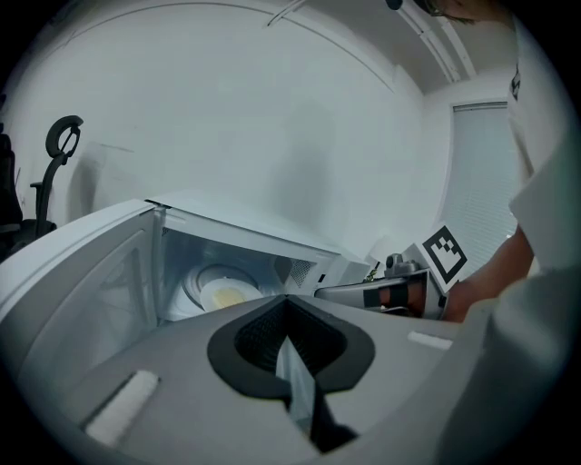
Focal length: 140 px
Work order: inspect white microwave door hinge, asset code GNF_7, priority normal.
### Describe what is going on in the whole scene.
A white microwave stands open in front of a pale wall, with a round dish holding something yellowish inside it. On the right, a person in a light top reaches toward a device carrying a square patterned marker. Part of a dark chair shows at the left edge.

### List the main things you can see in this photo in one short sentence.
There is an open microwave with a plate inside, a black office chair, a window blind, and a person's arm beside a device with a black-and-white square marker.

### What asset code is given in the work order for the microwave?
Asset code GNF_7

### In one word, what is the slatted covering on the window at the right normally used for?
Shading

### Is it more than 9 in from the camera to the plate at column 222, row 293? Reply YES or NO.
YES.

